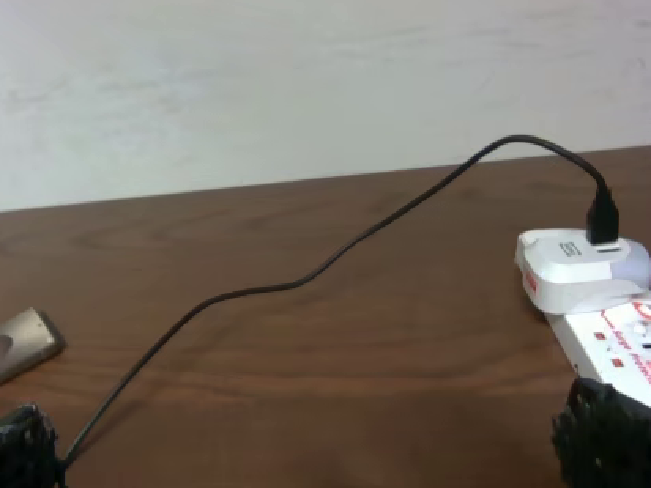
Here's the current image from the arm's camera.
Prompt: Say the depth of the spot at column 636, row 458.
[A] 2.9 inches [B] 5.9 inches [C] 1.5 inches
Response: A

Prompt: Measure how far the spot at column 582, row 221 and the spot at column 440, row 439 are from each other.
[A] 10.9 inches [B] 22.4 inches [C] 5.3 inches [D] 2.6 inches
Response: A

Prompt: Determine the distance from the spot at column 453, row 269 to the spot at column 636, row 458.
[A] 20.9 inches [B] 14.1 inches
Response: B

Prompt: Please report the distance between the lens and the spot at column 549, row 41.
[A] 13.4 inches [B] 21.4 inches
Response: B

